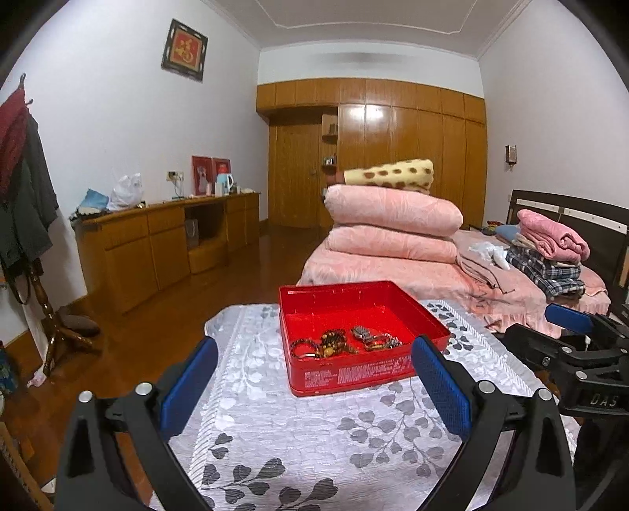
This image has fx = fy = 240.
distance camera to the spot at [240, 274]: 1.94 m
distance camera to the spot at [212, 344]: 0.10 m
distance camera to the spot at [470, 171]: 2.77 m
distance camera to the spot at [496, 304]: 0.79 m
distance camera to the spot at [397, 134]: 2.86 m
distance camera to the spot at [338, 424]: 0.25 m
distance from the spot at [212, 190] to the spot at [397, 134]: 2.52 m
